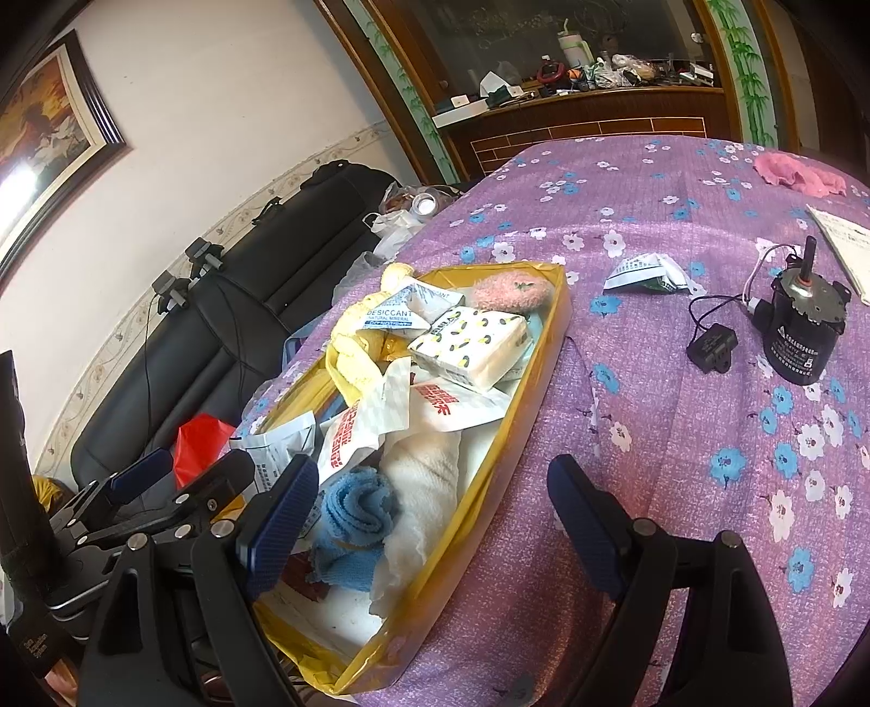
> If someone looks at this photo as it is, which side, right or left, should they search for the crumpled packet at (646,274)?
right
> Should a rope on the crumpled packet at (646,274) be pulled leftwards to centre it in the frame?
yes
